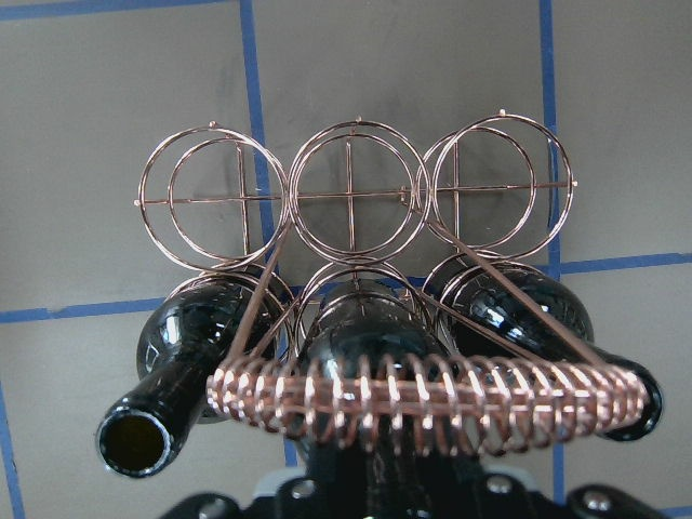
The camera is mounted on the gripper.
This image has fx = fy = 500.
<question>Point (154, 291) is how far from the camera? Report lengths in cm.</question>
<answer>about 41.8 cm</answer>
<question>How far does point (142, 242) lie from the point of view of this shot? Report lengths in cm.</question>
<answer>about 41.2 cm</answer>
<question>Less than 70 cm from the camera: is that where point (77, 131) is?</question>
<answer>yes</answer>
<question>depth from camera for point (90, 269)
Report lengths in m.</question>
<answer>about 0.414 m</answer>
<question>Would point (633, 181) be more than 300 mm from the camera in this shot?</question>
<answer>yes</answer>
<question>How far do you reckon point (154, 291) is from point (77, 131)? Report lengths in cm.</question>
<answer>about 14.2 cm</answer>
